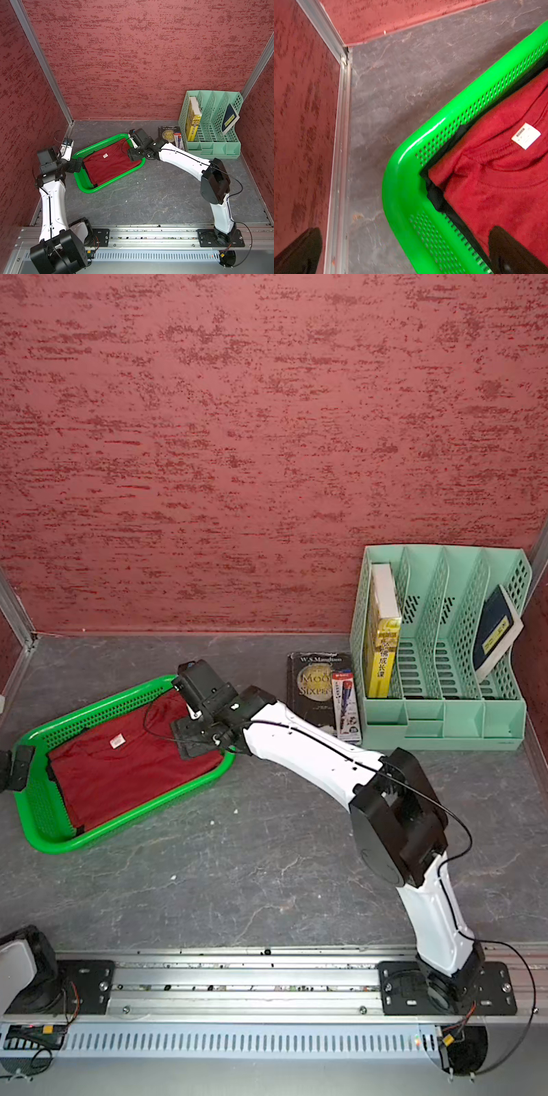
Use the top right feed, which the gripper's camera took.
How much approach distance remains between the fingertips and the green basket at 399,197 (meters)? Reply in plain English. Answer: The forward offset of the green basket at 399,197 from the gripper's fingertips along the approach axis is 0.088 m.
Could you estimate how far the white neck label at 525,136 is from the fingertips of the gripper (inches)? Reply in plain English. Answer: Measured at the fingertips, my distance to the white neck label at 525,136 is 8.1 in.
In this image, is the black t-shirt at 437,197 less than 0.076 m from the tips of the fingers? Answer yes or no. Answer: No
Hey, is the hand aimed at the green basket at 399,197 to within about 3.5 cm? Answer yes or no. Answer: No
